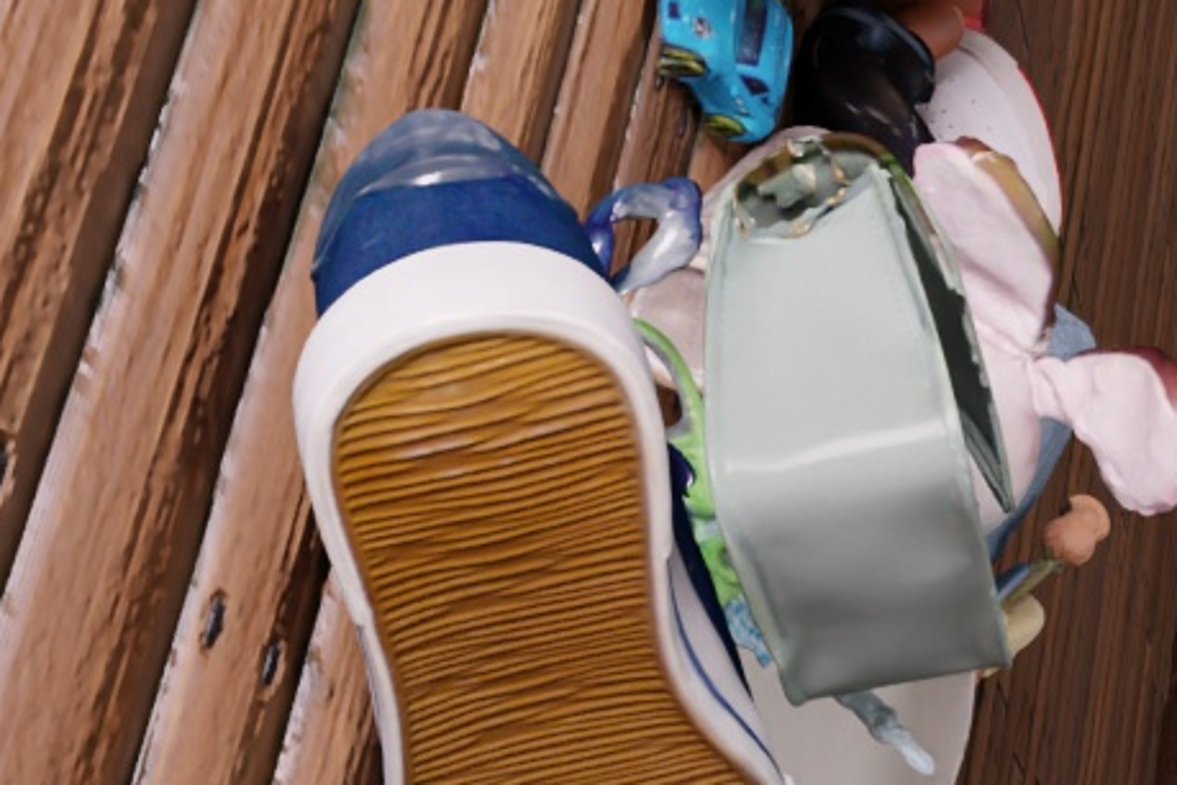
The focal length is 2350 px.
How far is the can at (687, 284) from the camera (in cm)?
79.5
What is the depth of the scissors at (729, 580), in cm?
69.0
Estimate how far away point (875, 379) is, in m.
0.57
